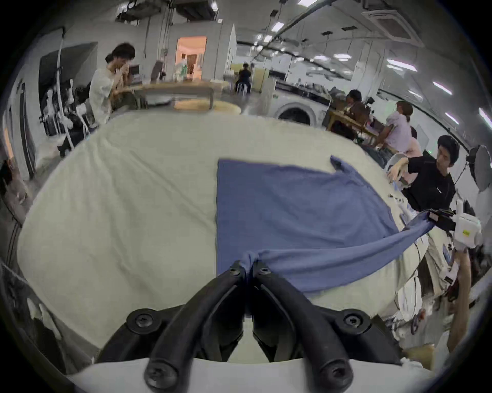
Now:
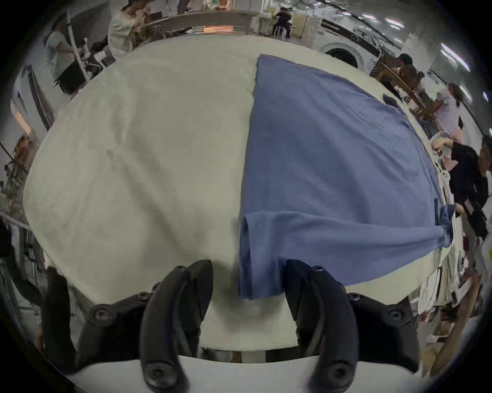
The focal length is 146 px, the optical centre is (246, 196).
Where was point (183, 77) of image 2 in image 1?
[161, 197]
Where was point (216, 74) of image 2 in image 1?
[186, 194]
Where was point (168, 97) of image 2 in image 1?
[155, 223]
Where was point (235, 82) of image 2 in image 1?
[201, 207]
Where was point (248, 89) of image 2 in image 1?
[211, 213]
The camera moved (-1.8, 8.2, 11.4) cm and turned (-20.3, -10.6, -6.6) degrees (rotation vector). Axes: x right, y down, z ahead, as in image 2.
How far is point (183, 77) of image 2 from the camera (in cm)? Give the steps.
Match in image 1: (161, 197)
Lens distortion: too large to triangulate
Depth by eye ≈ 17.8 cm
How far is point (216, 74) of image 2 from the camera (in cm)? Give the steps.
Match in image 1: (186, 194)
Lens distortion: too large to triangulate
Depth by eye ≈ 18.6 cm
